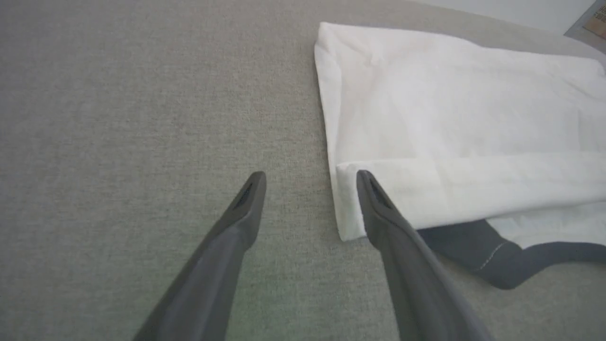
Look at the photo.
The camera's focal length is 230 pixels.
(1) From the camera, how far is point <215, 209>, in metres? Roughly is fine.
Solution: 0.13 metres
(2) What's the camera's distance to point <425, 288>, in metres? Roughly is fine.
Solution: 0.06 metres
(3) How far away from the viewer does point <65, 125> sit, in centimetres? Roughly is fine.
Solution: 14 centimetres
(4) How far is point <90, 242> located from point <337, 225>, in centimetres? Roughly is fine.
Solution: 13 centimetres
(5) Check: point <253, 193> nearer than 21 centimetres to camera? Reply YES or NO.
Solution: YES
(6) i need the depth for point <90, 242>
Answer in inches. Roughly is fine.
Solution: 4 inches
